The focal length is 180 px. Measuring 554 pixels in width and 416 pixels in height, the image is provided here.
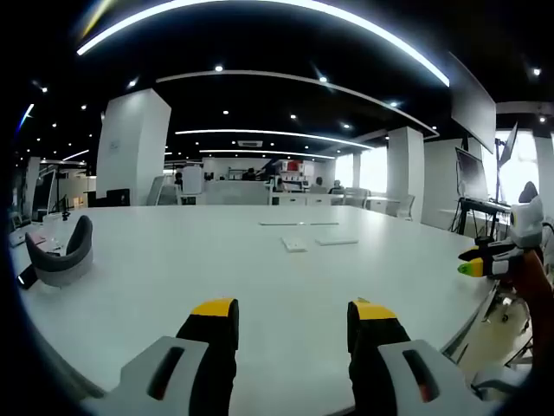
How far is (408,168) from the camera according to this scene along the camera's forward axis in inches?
138.74

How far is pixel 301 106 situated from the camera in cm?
371.2

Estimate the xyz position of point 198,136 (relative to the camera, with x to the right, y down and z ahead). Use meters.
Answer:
(-2.840, -2.415, 4.913)

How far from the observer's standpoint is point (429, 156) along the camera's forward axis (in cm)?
437.5

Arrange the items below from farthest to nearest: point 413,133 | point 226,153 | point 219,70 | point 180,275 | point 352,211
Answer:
1. point 226,153
2. point 413,133
3. point 219,70
4. point 352,211
5. point 180,275

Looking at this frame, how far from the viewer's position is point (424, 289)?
206mm

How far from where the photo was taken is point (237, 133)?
506.5cm

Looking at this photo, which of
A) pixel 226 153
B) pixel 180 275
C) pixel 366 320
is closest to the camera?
pixel 366 320

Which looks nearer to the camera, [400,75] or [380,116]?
[400,75]

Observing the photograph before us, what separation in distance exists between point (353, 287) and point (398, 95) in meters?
3.852

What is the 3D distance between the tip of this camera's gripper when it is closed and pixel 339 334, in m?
0.089

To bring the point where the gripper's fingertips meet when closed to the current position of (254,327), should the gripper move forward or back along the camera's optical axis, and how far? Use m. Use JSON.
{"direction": "forward", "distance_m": 0.033}

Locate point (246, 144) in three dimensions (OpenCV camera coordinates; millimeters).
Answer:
(-1323, -2139, 5310)

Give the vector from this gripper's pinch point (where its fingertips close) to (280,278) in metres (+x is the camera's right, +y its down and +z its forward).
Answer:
(-0.011, 0.048, 0.140)

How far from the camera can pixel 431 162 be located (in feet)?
14.237

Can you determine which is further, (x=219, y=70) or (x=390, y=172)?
(x=390, y=172)

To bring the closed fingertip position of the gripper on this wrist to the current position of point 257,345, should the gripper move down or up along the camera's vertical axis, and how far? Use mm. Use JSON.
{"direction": "down", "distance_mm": 67}

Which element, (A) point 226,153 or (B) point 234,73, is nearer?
(B) point 234,73

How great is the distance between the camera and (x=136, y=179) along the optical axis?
193.9 cm

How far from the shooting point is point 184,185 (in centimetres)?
221.6

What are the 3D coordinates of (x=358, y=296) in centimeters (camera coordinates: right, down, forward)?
(9.2, 11.0, 21.3)

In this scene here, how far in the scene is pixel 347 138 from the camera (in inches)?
218.31

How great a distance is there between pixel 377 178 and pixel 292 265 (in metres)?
6.085

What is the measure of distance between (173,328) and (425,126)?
515.7 cm

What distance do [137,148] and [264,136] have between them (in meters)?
3.891

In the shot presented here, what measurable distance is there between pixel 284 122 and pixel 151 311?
5300 mm

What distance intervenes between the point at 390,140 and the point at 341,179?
233.1cm
